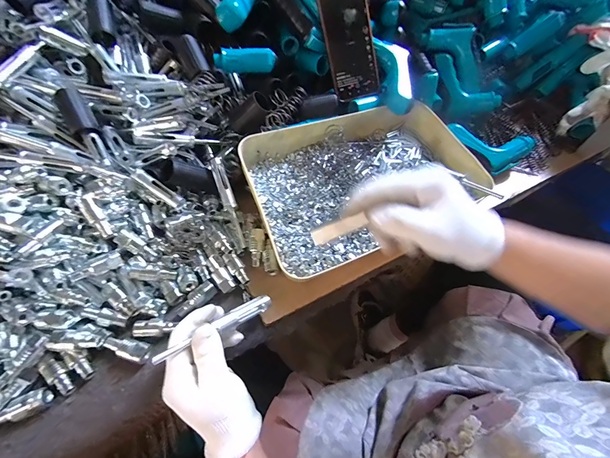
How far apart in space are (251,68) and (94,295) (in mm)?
376

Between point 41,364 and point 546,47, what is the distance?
883mm

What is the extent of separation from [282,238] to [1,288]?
1.051 feet

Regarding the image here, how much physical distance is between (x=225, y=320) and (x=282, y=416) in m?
0.21

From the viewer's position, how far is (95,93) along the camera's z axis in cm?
39.2

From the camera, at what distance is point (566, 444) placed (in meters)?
0.18

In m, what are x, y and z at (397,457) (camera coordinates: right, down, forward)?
(0.112, 0.277, 0.341)

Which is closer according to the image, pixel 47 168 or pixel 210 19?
pixel 47 168

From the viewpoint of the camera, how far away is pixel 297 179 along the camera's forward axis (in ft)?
1.38

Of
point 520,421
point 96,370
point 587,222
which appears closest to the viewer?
point 520,421

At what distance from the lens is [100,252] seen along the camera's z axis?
34.7 cm

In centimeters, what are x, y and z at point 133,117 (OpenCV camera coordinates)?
(-23.4, -15.2, 38.5)

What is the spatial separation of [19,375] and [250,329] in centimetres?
25.0

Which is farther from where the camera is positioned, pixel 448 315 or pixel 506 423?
pixel 448 315

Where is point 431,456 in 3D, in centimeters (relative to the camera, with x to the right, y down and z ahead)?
(11.3, 20.2, 25.0)

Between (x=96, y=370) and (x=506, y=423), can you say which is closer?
(x=506, y=423)

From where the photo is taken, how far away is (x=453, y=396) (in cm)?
35.6

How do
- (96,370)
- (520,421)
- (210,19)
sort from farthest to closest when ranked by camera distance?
1. (210,19)
2. (96,370)
3. (520,421)

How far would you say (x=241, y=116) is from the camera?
40.1 cm

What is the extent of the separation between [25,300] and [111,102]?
27.7cm

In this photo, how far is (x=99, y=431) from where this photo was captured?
0.30 m

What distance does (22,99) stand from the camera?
37.7cm

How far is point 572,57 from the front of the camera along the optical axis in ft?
1.64
